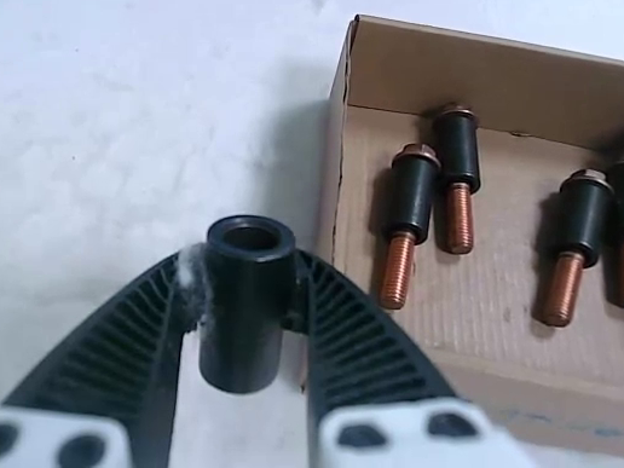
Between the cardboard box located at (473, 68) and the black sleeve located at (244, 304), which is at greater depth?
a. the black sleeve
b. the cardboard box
b
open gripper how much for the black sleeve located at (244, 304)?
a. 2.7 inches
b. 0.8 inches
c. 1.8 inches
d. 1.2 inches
b
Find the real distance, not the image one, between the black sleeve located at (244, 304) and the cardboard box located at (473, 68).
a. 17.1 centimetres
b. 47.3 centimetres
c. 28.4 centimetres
a
